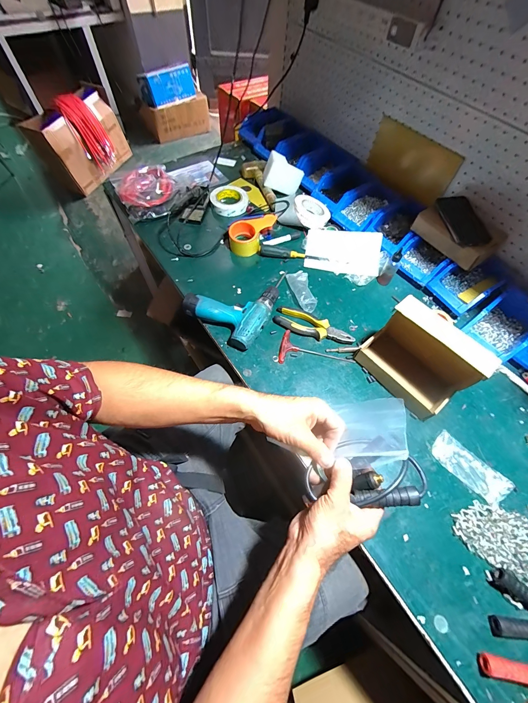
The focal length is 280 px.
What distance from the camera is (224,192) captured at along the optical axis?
894mm

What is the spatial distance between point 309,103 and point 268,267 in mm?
660

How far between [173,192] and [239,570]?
3.155 ft

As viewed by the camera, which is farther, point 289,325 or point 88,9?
point 88,9

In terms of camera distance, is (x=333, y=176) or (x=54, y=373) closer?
(x=54, y=373)

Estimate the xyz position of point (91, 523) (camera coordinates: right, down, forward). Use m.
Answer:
(-0.148, 0.148, 0.238)

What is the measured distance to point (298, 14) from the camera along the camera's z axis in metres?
0.853

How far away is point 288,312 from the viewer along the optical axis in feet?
2.310

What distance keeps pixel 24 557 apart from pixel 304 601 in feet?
0.876

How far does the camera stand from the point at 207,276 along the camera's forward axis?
765 mm

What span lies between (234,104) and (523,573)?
1.679 m

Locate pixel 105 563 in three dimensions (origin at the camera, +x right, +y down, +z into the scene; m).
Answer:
(-0.130, 0.174, 0.229)

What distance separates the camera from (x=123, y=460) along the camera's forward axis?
0.328m

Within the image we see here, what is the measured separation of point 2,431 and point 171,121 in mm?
2438

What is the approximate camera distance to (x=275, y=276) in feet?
2.559

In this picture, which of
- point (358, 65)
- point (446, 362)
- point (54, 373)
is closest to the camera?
point (54, 373)

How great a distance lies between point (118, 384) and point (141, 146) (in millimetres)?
2271

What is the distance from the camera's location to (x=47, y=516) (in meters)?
0.207

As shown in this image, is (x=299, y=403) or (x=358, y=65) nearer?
(x=299, y=403)

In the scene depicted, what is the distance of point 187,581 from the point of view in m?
0.342

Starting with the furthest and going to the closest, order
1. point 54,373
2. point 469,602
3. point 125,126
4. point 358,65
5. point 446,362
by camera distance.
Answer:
point 125,126, point 358,65, point 446,362, point 469,602, point 54,373

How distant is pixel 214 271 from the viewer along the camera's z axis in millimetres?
777

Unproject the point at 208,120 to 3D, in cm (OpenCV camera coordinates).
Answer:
(-43.7, -181.7, 219.2)
